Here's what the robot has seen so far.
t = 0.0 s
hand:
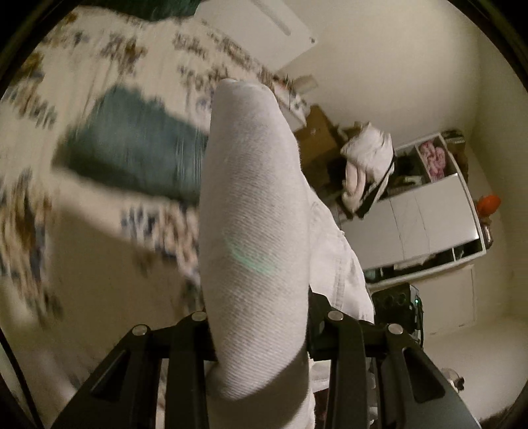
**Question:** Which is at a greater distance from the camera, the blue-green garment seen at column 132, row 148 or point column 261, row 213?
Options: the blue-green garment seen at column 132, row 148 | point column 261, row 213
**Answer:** the blue-green garment seen at column 132, row 148

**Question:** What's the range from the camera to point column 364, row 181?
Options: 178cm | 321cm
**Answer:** 178cm

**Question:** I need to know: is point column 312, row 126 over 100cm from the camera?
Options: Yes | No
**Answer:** Yes

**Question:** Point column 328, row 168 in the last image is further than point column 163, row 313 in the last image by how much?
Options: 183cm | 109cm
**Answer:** 183cm

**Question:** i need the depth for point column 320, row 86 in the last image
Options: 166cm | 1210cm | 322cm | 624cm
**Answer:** 166cm

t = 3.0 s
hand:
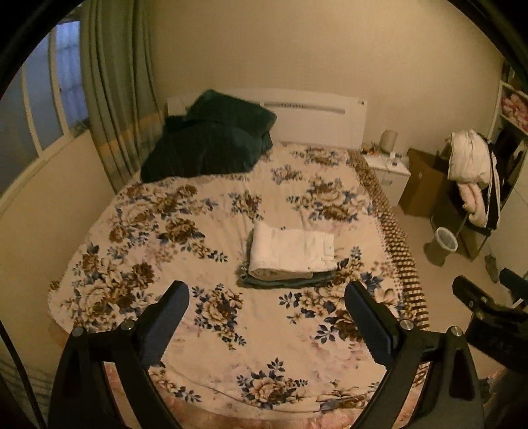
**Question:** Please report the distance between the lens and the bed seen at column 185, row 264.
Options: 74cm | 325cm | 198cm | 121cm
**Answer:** 74cm

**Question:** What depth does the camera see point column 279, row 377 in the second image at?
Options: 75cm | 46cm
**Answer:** 46cm

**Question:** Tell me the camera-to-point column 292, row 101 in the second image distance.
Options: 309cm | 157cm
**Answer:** 157cm

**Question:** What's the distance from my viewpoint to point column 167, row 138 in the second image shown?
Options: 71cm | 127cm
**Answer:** 127cm

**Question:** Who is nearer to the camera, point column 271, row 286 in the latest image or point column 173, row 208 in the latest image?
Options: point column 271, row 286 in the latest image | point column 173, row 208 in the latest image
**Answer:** point column 271, row 286 in the latest image

